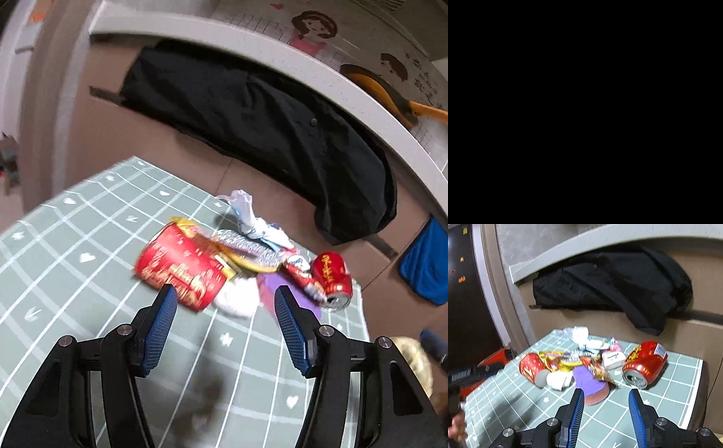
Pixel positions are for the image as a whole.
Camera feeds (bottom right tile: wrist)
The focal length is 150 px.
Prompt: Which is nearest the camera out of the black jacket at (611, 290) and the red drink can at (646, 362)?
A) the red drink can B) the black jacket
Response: A

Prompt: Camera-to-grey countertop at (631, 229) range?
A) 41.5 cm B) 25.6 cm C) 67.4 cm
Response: B

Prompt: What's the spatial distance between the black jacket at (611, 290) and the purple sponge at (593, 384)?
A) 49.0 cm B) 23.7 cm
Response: B

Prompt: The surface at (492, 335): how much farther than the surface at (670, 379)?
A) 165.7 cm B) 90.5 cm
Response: A

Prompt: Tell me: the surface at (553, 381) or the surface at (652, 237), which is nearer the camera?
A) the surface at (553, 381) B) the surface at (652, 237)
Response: B

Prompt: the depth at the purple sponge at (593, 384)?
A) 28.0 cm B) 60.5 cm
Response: A

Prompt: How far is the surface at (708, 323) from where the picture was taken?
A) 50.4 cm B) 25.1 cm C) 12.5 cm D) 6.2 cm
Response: B

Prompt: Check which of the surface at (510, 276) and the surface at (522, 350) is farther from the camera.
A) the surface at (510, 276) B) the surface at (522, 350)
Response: B

